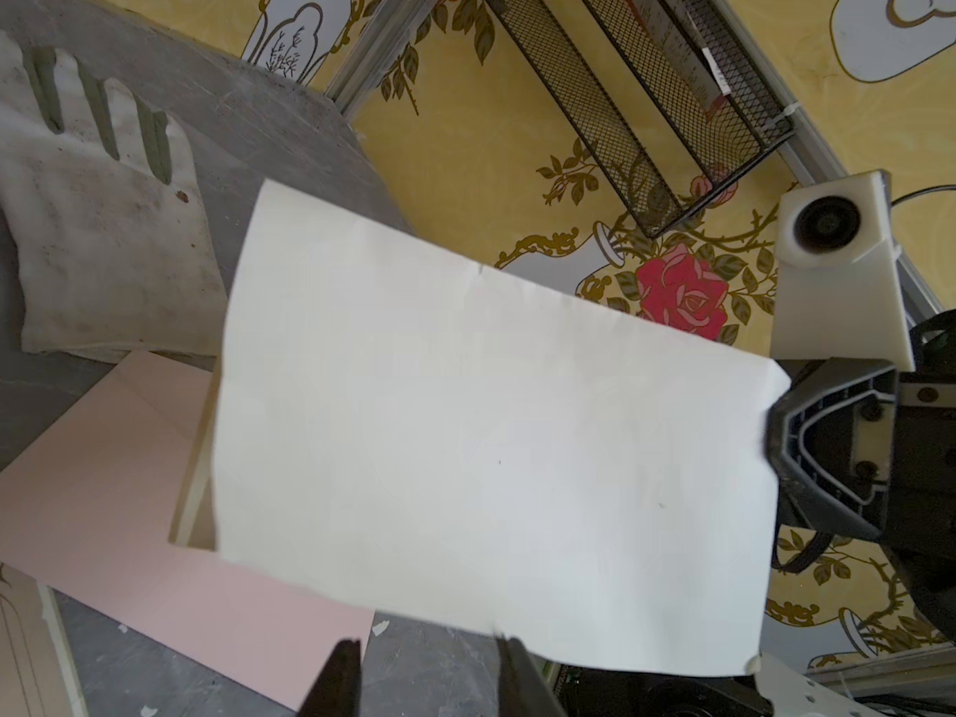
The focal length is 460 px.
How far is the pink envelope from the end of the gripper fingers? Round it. 22 centimeters
